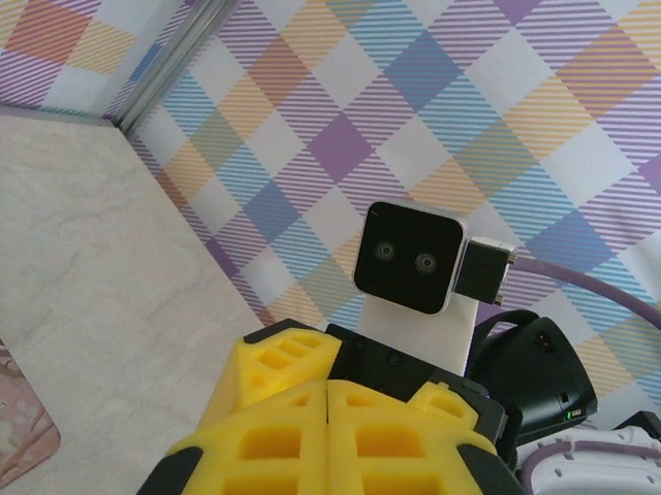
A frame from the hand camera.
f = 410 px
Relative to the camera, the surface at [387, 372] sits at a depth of 16.3 cm.
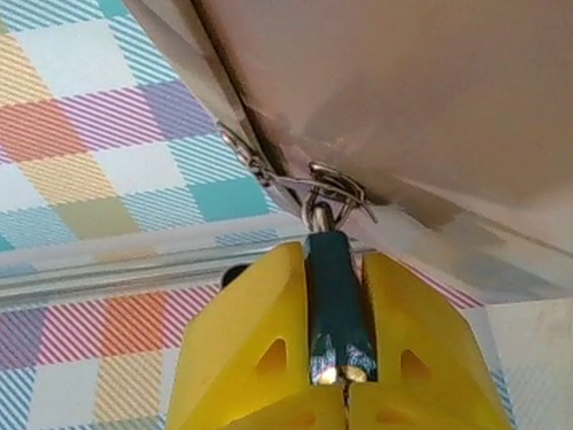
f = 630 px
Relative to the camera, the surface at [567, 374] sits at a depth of 46.8 cm.
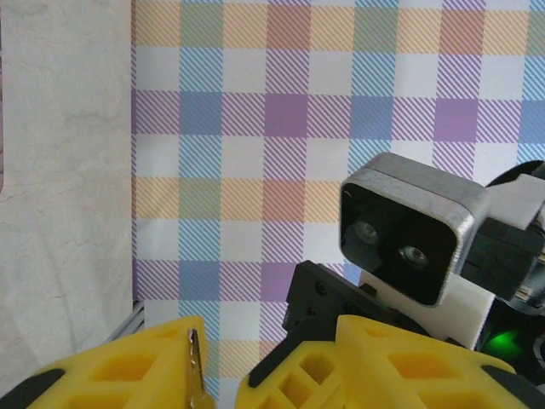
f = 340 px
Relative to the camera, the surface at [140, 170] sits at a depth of 69.4 cm.
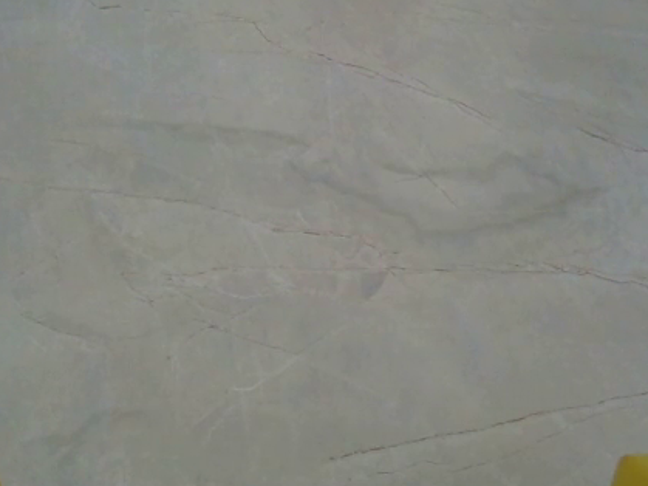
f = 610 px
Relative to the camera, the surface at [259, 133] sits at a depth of 21.3 cm.
